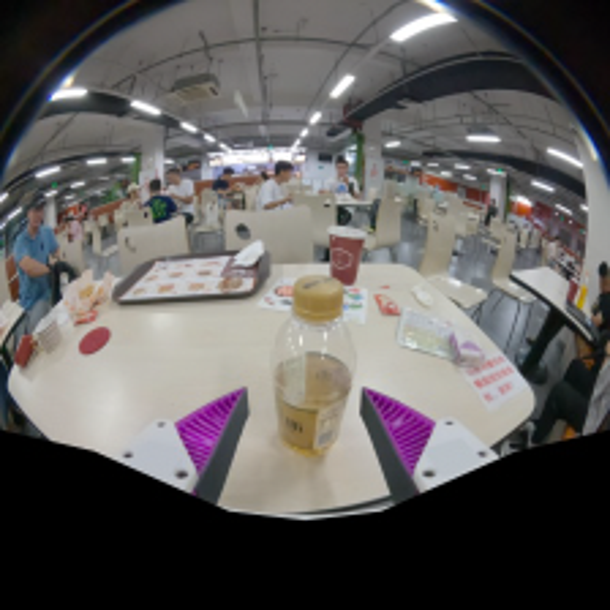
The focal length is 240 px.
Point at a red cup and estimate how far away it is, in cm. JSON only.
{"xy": [344, 257], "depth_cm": 51.5}
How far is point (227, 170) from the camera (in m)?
3.933
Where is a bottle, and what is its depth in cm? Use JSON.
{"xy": [317, 374], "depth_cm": 13.5}
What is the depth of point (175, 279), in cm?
55.3
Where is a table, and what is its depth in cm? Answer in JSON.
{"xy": [164, 368], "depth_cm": 29.7}
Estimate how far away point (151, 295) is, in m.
0.477
